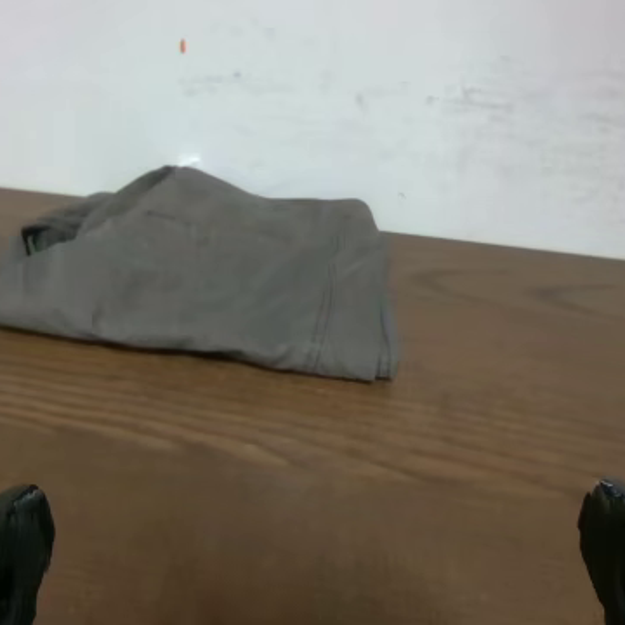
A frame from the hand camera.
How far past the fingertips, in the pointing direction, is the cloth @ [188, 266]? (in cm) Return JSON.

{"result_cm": 34.9}

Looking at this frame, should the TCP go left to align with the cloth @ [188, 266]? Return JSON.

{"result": true}

